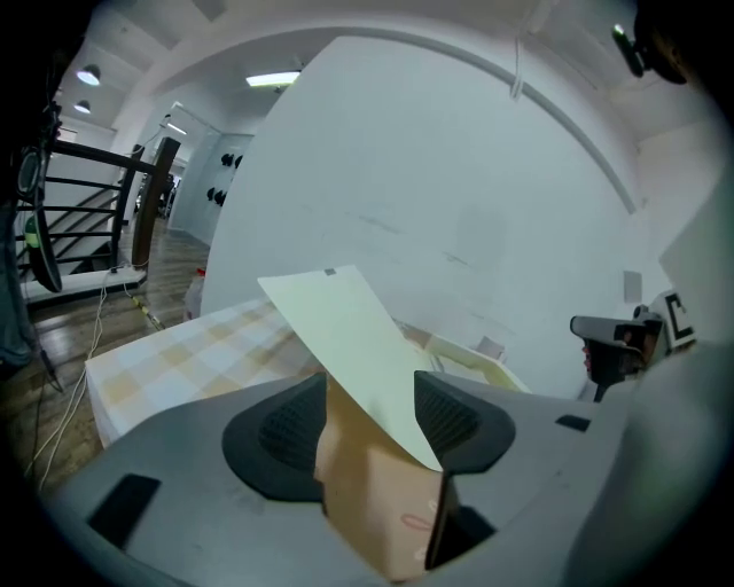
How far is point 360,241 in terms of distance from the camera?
584 mm

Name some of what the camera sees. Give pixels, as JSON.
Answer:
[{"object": "lid", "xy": [344, 327]}]

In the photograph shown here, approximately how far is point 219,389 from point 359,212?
1.931 feet

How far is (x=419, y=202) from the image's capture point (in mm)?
546

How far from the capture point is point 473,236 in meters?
0.55

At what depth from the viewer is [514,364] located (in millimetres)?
606

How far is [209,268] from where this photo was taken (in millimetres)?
655

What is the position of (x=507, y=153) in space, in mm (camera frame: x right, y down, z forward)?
(561, -566, 477)

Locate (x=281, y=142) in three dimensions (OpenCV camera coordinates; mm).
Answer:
(-366, -619, 539)

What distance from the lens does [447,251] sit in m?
0.56

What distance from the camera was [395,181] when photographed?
54.1cm

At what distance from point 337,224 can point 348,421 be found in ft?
1.88

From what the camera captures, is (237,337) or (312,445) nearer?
(312,445)

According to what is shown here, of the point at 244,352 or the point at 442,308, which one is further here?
the point at 442,308

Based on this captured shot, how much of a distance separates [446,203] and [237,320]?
26.36 inches

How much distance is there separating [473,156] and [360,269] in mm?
616

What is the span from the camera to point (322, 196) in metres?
0.57

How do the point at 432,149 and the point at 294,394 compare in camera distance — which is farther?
the point at 432,149
